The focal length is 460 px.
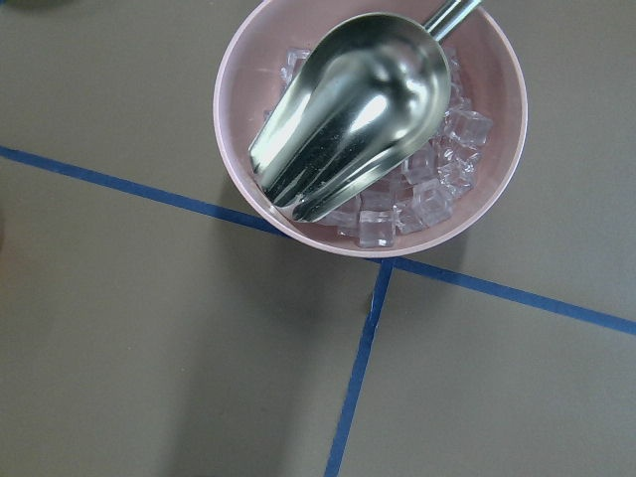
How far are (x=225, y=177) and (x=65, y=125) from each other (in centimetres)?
14.8

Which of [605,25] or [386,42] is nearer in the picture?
[386,42]

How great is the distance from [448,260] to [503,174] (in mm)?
101

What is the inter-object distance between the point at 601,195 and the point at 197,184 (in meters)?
0.33

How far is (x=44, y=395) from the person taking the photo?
0.36m

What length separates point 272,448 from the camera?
35.0cm

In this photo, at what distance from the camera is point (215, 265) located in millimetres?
374

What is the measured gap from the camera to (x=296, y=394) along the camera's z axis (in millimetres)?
356

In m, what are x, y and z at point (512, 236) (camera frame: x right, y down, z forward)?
(0.156, -0.001, 0.373)

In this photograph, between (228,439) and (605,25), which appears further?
(605,25)

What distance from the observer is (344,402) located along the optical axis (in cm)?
35.4

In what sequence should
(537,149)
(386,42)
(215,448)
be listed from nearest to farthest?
1. (386,42)
2. (215,448)
3. (537,149)

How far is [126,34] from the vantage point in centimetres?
40.8

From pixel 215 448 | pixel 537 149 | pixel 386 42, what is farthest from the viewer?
pixel 537 149

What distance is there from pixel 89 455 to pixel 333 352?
7.98 inches

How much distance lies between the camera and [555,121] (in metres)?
0.39

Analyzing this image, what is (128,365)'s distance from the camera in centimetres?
36.2

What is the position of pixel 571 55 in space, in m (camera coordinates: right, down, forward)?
(0.218, -0.157, 0.396)

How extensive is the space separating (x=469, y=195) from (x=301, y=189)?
0.12 meters

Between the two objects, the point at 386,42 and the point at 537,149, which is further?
the point at 537,149

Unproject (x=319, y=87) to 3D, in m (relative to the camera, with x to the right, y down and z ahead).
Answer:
(0.000, -0.100, 0.308)

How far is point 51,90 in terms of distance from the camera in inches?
15.80

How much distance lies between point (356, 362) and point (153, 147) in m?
0.24
